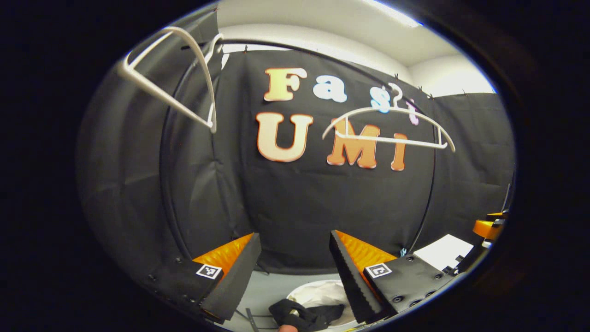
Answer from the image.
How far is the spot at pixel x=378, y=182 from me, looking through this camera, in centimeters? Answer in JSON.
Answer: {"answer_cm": 86.0}
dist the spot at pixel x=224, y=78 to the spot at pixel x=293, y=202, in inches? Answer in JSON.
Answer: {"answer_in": 41.2}
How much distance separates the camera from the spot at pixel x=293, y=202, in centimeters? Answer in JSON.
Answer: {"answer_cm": 90.4}
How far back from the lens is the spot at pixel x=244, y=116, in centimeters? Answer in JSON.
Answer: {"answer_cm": 82.3}
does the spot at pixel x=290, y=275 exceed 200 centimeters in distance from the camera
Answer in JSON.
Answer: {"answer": false}
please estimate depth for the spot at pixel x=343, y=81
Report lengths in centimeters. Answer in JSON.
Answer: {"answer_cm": 79.7}
